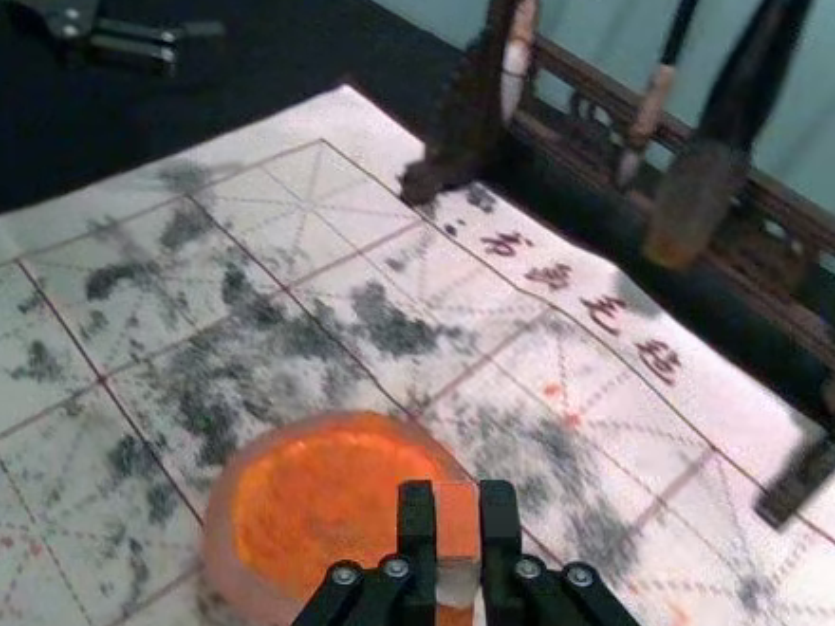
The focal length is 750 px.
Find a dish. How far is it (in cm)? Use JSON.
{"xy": [315, 497], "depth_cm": 29.2}
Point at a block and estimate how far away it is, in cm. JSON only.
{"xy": [458, 520], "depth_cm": 15.6}
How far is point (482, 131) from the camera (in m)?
0.439
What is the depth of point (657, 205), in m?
0.328
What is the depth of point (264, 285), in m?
0.389
